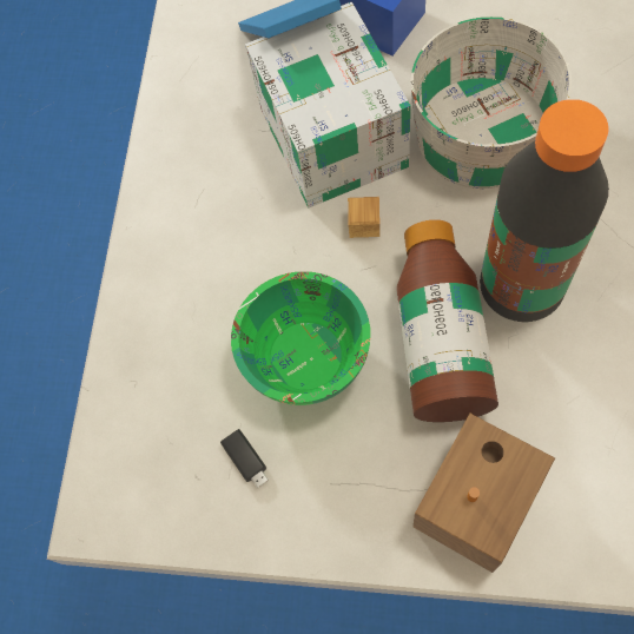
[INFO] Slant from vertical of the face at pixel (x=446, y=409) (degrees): 0
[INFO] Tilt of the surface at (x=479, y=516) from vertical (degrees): 90
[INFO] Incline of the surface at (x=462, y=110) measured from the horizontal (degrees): 0
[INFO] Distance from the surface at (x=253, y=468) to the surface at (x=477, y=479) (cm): 13.1
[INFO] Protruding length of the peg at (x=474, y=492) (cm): 1.2
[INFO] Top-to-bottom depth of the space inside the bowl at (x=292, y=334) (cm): 3.5
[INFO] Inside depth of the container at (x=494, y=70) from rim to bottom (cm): 5.2
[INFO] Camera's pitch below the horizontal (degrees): 67
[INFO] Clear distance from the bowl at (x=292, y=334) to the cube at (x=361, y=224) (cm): 4.9
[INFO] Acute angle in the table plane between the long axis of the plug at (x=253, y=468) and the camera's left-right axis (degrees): 55
